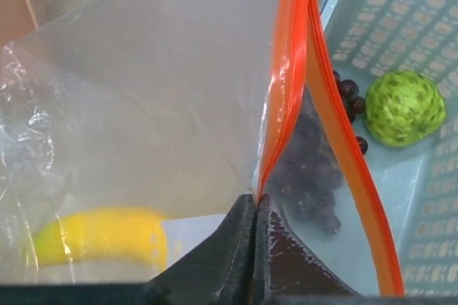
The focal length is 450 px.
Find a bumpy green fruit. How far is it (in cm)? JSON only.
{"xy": [405, 103], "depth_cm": 41.9}
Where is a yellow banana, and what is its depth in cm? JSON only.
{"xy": [78, 233], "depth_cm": 25.0}
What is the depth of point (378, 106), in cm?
43.2
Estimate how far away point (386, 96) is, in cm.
42.7
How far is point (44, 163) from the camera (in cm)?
25.9
